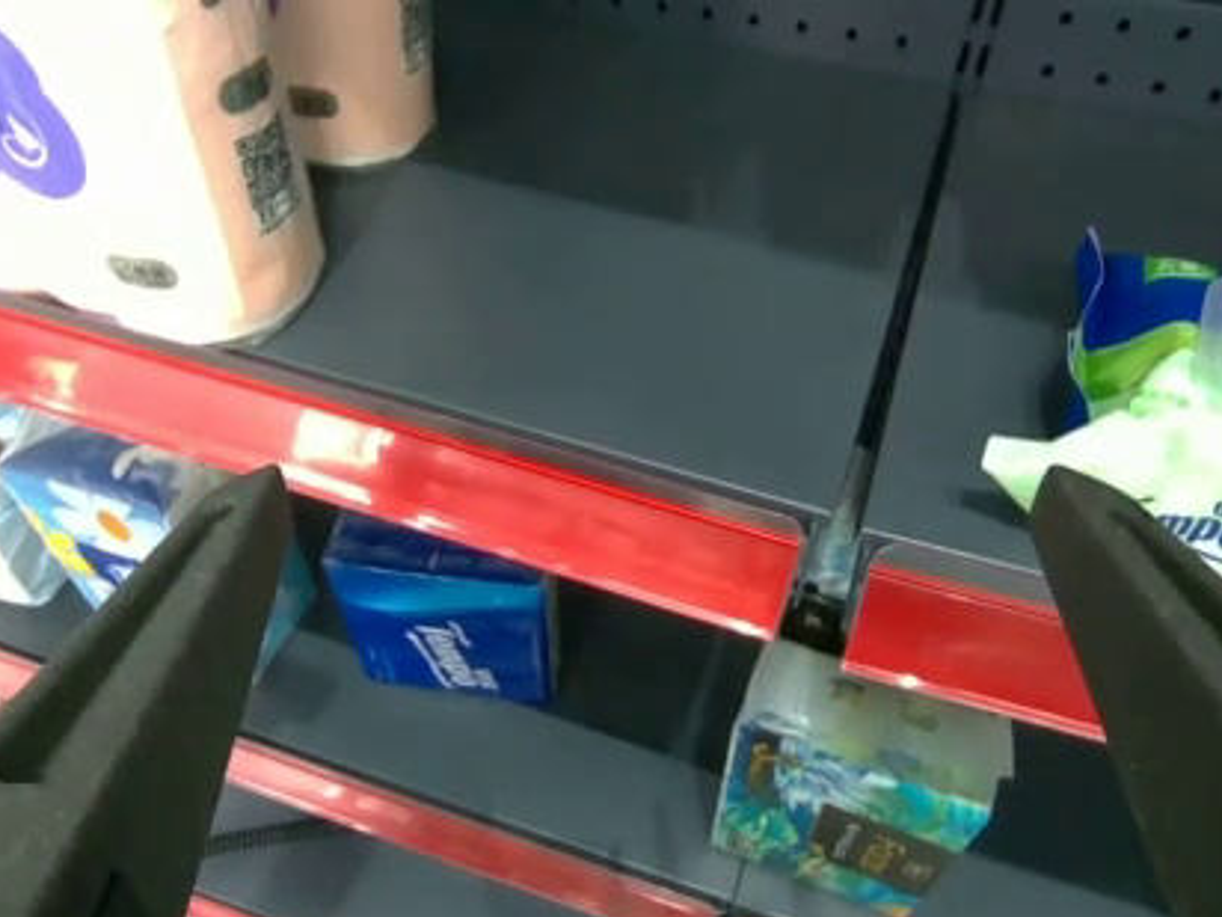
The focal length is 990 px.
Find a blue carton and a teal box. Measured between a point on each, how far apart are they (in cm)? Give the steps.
Blue carton: at (443, 606), depth ≈ 65.8 cm
Teal box: at (864, 773), depth ≈ 50.6 cm
Offset in the image plane ≈ 24.9 cm
Depth offset = 65.8 - 50.6 = 15.2 cm
Distance = sqrt(offset in the image plane^2 + depth offset^2) = sqrt(24.9^2 + 15.2^2) = 29.2 cm
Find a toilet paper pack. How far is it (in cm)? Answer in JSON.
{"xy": [81, 117], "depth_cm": 30.4}
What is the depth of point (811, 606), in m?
0.333
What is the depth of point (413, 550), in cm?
64.4
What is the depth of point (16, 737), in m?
0.082
